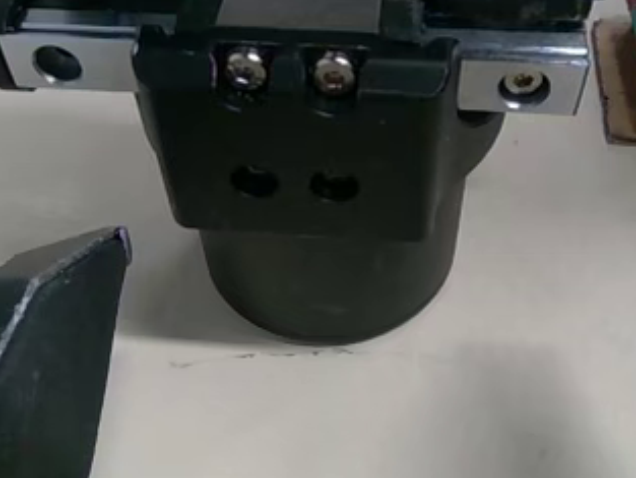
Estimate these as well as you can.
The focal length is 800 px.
<question>Measure how far point [281, 21] and point [210, 19] are from each other. Report lengths in centimetres. Format: JSON</question>
<answer>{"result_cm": 0.8}</answer>
<question>Could you estimate how far point [177, 265] is from the camera? Report lengths in centimetres. Format: JSON</question>
<answer>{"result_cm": 14.8}</answer>
<question>Give an estimate of the distance between point [59, 17] and point [531, 234]. Report lengths in centimetres. Format: JSON</question>
<answer>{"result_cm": 9.3}</answer>
<question>Estimate the distance from the camera to point [439, 397]. Report lengths in centimetres. Format: JSON</question>
<answer>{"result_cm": 13.0}</answer>
<question>What's the depth of point [531, 234] in this frame? Report lengths in centimetres. Format: JSON</question>
<answer>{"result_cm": 14.8}</answer>
<question>Is point [502, 444] less than 5 cm from the camera? Format: JSON</question>
<answer>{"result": false}</answer>
<question>Depth of point [59, 17] from the viewer? Report lengths in centimetres. Format: JSON</question>
<answer>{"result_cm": 9.4}</answer>
